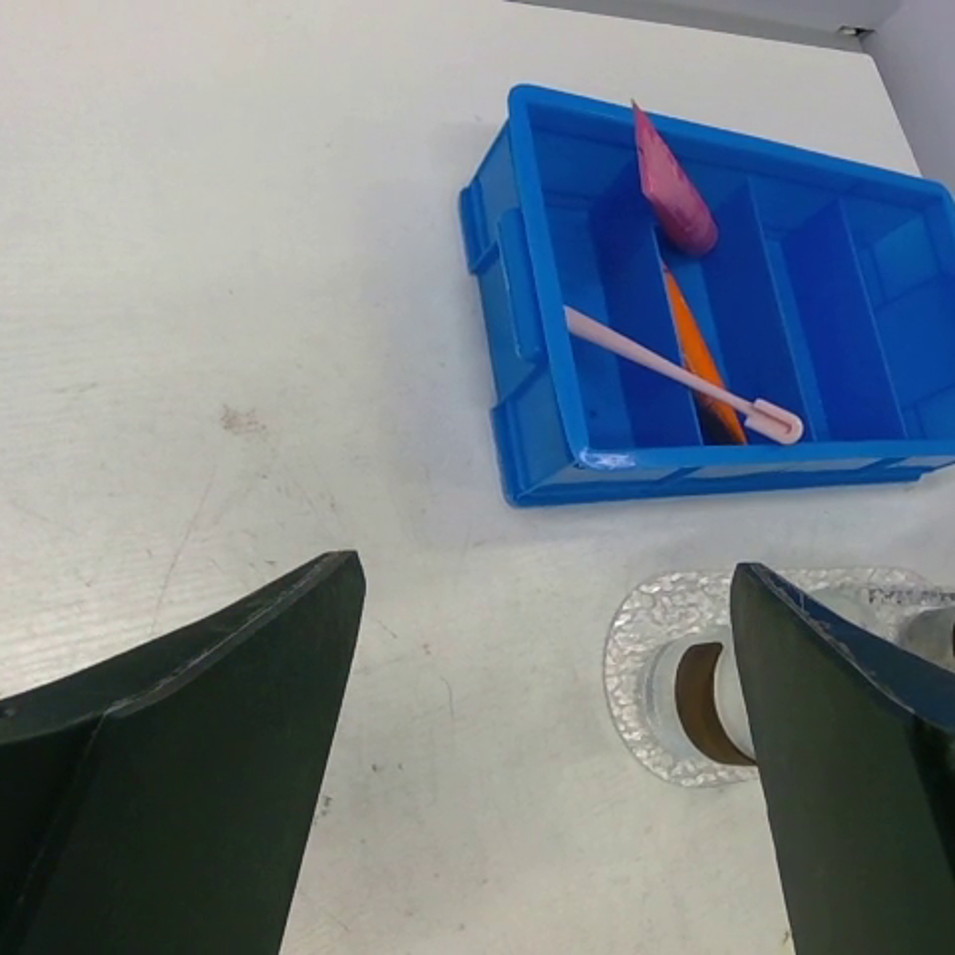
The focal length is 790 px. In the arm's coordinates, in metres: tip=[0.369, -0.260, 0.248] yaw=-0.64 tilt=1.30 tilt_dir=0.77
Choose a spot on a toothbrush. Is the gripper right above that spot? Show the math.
Toothbrush: at (774, 422)
Spot straight below the gripper: (301, 690)
Offset right in the picture ≈ 0.193 m
Offset up in the picture ≈ 0.134 m
Picture right, in the arm's axes = (cos(yaw), sin(yaw)) = (cos(-0.64), sin(-0.64)) = (0.802, -0.597)
Picture up, in the arm's axes = (-sin(yaw), cos(yaw)) = (0.597, 0.802)
Move = offset right × picture right + offset up × picture up = 0.193 × (0.802, -0.597) + 0.134 × (0.597, 0.802) = (0.235, -0.008) m
New position = tip + move = (0.369, -0.260) + (0.235, -0.008) = (0.604, -0.268) m
Length of the move = √(0.235² + (-0.008)²) = 0.235 m
Lined up (within 0.02 m)? 0.235 ≥ 0.02, so no
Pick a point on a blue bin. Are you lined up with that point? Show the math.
Blue bin: at (836, 299)
Spot straight below the gripper: (301, 690)
Offset right in the picture ≈ 0.304 m
Offset up in the picture ≈ 0.271 m
Picture right, in the arm's axes = (cos(yaw), sin(yaw)) = (cos(-0.64), sin(-0.64)) = (0.802, -0.597)
Picture up, in the arm's axes = (-sin(yaw), cos(yaw)) = (0.597, 0.802)
Move = offset right × picture right + offset up × picture up = 0.304 × (0.802, -0.597) + 0.271 × (0.597, 0.802) = (0.406, 0.036) m
New position = tip + move = (0.369, -0.260) + (0.406, 0.036) = (0.775, -0.224) m
Length of the move = √(0.406² + 0.036²) = 0.408 m
Lined up (within 0.02 m)? 0.408 ≥ 0.02, so no
